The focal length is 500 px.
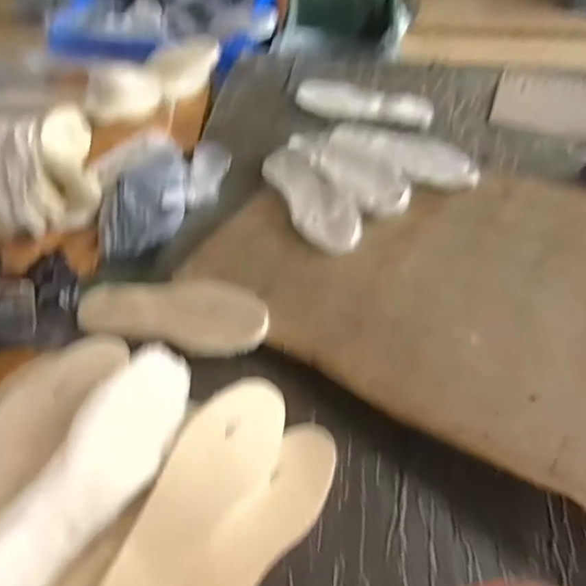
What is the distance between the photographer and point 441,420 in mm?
564

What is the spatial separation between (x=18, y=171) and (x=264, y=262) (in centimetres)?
39.5

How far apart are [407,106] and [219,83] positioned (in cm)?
42.8

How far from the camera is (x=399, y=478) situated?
1.942 feet

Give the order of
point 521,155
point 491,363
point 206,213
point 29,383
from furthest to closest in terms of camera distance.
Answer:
point 521,155, point 206,213, point 491,363, point 29,383

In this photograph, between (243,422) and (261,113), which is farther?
(261,113)

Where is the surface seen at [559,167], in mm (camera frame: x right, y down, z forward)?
(488, -230, 907)

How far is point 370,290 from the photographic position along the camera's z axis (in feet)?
2.269

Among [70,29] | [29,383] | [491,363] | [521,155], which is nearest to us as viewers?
[29,383]

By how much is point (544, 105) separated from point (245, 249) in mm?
743

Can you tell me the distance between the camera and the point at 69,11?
1.209m

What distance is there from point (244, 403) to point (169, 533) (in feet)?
0.470

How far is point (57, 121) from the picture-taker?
0.857m

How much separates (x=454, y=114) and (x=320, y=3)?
834 millimetres

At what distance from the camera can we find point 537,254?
27.42 inches

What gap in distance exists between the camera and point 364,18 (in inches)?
62.14

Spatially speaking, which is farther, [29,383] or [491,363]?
[491,363]

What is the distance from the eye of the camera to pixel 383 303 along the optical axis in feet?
2.214

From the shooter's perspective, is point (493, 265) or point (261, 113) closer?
point (493, 265)

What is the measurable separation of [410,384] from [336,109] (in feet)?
2.029

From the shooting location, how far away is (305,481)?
0.576 metres

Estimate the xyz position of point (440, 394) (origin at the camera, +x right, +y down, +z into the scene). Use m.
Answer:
(0.169, 0.116, 0.578)

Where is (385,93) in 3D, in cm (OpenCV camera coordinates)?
(19.6, -42.1, 104.6)
